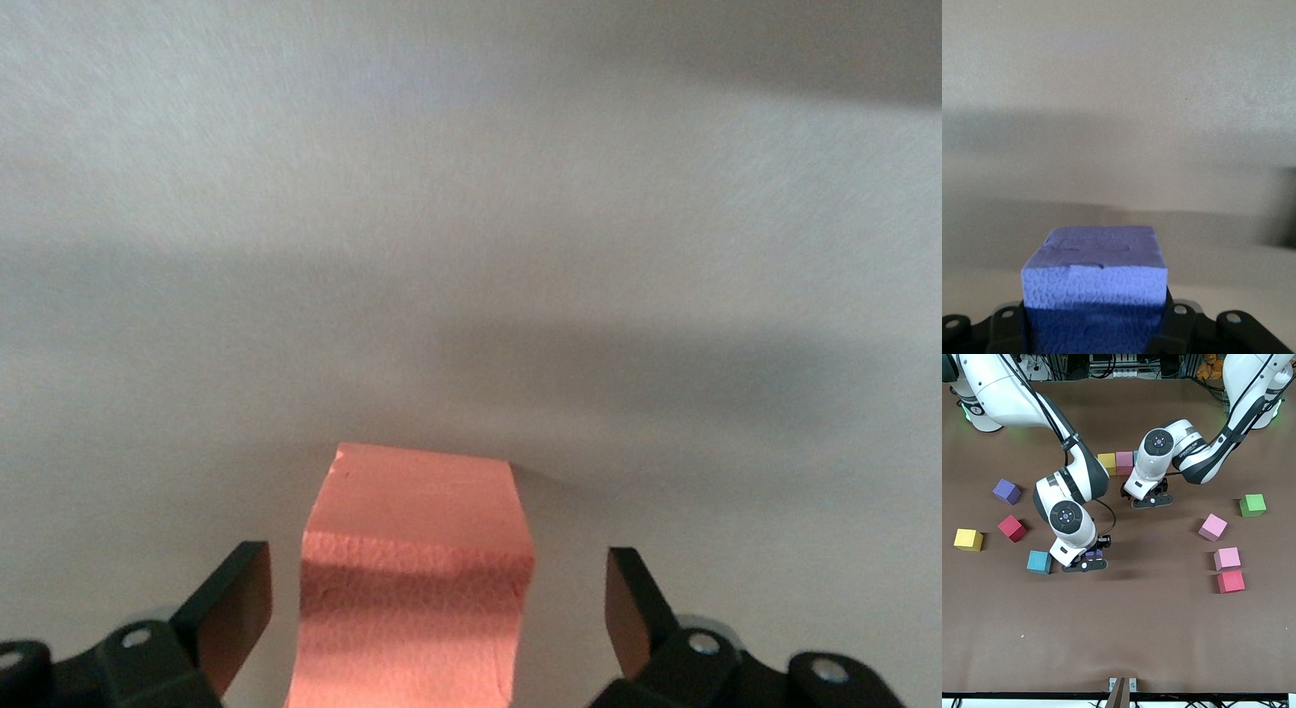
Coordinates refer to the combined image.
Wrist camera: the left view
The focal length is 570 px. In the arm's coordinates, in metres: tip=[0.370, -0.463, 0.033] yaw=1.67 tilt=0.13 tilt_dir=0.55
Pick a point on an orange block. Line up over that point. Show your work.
Orange block: at (416, 582)
Going straight down, the gripper lands at: (440, 575)
Offset right in the image ≈ -0.006 m
Offset up in the image ≈ 0.011 m
Image right, in the arm's axes = (cos(yaw), sin(yaw)) = (cos(1.67), sin(1.67)) = (-0.099, 0.995)
Image up, in the arm's axes = (-sin(yaw), cos(yaw)) = (-0.995, -0.099)
Move = offset right × image right + offset up × image up = -0.006 × (-0.099, 0.995) + 0.011 × (-0.995, -0.099) = (-0.010, -0.007) m
Goal = tip + move = (0.370, -0.463) + (-0.010, -0.007) = (0.360, -0.470) m
Length of the move = √((-0.010)² + (-0.007)²) = 0.012 m
Lined up already (within 0.02 m)? 0.012 < 0.02, so yes
